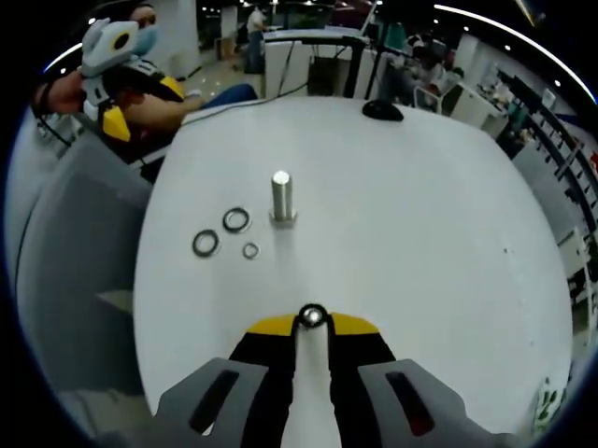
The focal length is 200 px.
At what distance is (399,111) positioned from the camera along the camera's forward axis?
1.247 feet

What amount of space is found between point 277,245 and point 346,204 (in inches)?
3.95

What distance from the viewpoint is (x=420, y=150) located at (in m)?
0.334

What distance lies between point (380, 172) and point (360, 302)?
0.657ft

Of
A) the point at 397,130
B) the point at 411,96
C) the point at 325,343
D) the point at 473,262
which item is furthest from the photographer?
the point at 411,96

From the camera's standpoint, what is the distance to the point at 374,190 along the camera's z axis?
0.860 ft

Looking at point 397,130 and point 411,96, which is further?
point 411,96

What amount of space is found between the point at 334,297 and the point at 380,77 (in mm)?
1983

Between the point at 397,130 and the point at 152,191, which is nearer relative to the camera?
the point at 152,191

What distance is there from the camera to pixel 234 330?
0.163m

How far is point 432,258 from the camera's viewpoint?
213 millimetres

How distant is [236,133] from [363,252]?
0.980 ft

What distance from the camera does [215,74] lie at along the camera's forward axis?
2.713 m

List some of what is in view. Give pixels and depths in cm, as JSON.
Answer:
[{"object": "large upright bolt", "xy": [281, 198], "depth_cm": 18.8}, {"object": "small washer", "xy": [313, 316], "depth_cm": 12.6}]

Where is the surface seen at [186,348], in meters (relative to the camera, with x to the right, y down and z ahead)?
(-0.120, 0.121, 0.147)

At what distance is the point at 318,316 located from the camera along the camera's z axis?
0.126m

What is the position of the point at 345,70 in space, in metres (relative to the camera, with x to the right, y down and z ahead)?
(0.365, -1.459, 1.371)

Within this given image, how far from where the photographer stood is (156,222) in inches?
8.58
